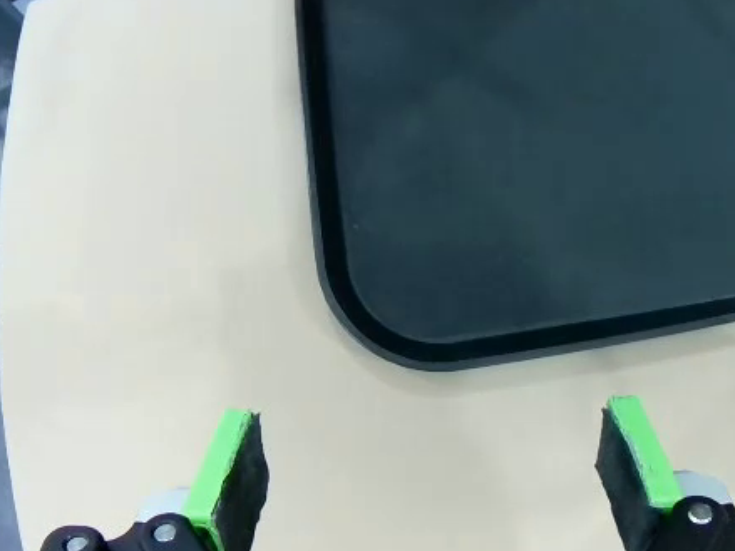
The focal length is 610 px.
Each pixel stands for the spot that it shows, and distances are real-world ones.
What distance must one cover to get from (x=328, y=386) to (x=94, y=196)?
0.551ft

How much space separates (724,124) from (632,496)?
11.16 inches

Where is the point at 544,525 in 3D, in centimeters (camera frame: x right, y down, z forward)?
(8.5, 12.4, 27.4)

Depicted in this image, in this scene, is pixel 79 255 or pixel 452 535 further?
pixel 79 255

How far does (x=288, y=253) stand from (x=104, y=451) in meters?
0.145

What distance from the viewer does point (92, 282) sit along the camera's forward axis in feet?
1.013

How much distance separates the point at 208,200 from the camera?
0.313 m

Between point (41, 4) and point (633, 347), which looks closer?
point (633, 347)

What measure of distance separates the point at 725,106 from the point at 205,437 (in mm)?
344

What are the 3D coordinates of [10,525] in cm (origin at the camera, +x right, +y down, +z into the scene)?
(-82.5, 56.8, 113.9)

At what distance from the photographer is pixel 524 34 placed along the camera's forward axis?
0.317m

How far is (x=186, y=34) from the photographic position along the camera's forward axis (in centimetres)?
33.2

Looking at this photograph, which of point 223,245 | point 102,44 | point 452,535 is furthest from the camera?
point 102,44

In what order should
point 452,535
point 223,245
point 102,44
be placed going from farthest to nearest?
point 102,44 → point 223,245 → point 452,535

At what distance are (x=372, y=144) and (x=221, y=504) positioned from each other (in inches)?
9.18

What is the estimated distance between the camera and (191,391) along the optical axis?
0.296 metres

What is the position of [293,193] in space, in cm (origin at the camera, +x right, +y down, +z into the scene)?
(-3.8, -4.2, 31.1)

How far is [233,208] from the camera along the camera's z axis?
31.1cm

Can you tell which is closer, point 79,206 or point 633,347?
point 633,347

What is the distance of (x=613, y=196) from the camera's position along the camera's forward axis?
0.298 m

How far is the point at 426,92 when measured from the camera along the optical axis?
1.028 feet

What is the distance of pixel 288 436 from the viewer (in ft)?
0.949

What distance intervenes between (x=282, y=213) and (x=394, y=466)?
0.453 ft
